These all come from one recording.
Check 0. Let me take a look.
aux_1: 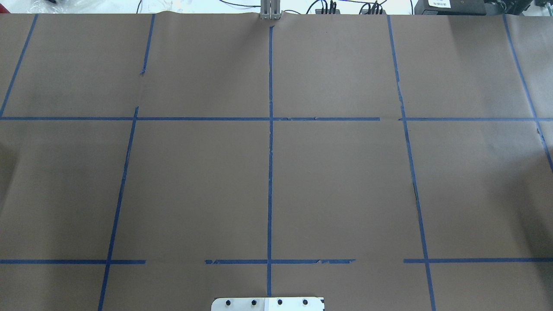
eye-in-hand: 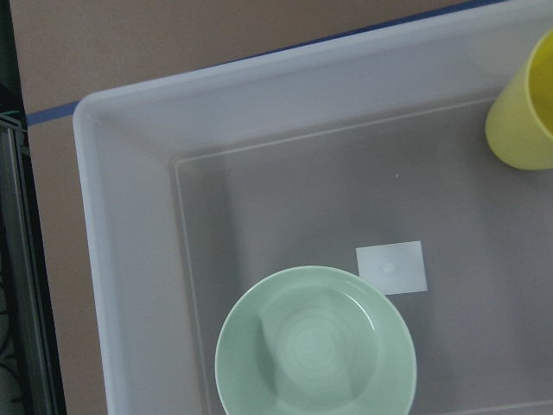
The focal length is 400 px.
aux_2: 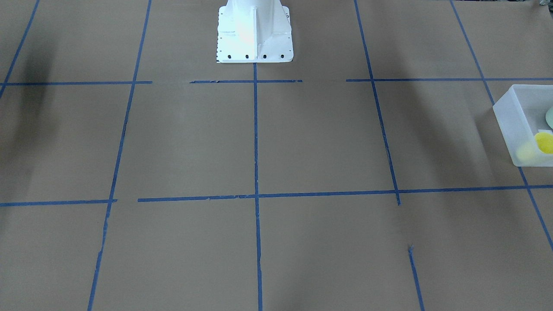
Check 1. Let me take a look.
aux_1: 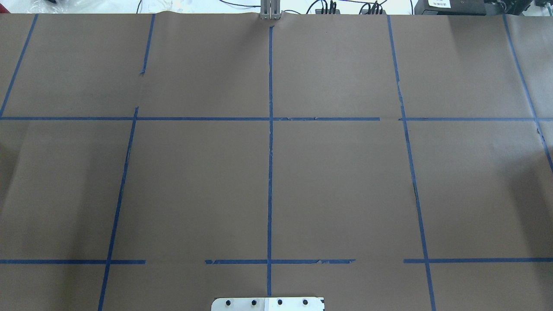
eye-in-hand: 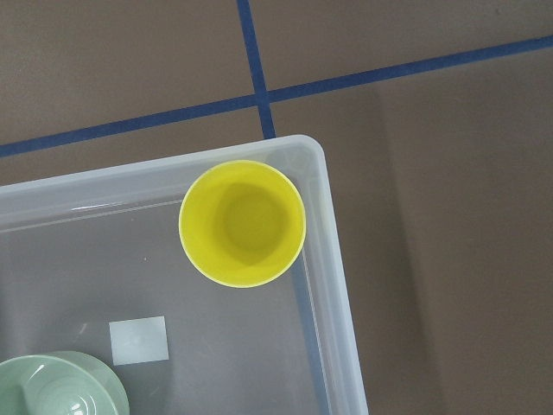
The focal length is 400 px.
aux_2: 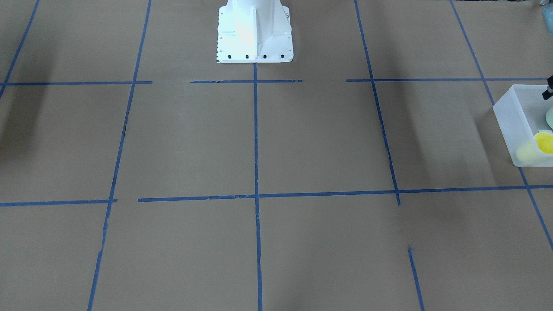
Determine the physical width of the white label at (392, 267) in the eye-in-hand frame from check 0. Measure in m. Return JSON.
{"answer_m": 0.044}
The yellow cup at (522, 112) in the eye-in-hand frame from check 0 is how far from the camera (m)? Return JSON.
{"answer_m": 0.212}
